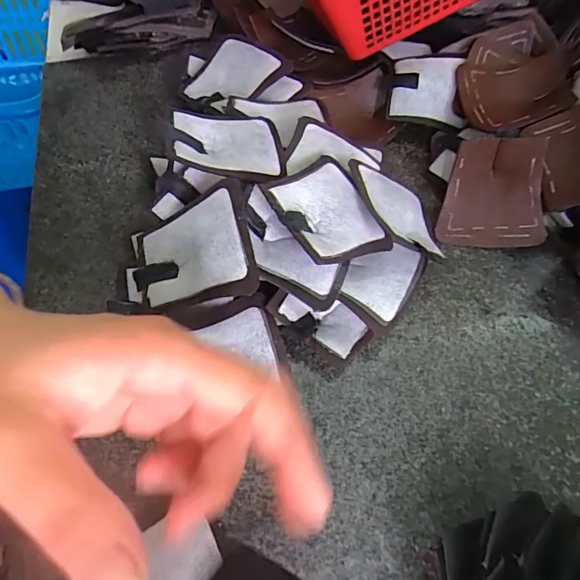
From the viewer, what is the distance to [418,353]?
0.942ft

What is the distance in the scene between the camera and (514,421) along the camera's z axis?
0.269 m

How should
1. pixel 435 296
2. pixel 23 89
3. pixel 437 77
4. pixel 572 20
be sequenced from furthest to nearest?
pixel 23 89 > pixel 572 20 > pixel 437 77 > pixel 435 296

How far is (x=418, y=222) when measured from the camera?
1.031 ft

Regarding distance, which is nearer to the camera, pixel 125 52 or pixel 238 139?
pixel 238 139

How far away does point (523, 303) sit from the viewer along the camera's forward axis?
1.009 ft

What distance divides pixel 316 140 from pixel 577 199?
0.184 m

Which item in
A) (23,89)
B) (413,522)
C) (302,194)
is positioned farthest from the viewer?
(23,89)

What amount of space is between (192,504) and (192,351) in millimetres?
62

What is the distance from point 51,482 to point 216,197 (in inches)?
7.18

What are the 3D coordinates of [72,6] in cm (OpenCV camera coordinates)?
(-24.5, -32.0, 49.2)

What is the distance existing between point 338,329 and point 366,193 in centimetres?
9.2

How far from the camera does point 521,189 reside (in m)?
0.319

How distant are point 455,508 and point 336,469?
0.226 feet

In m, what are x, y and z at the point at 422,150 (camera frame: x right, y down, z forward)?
(0.113, -0.119, 0.373)

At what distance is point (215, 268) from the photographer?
0.249 meters

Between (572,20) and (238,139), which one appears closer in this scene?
(238,139)

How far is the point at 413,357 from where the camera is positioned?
0.286m

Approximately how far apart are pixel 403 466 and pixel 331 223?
0.152m

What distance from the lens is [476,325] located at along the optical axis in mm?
299

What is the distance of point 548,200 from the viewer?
1.022ft

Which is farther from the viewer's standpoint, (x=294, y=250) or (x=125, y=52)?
(x=125, y=52)

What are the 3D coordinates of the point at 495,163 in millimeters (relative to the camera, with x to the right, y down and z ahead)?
(150, -92, 317)
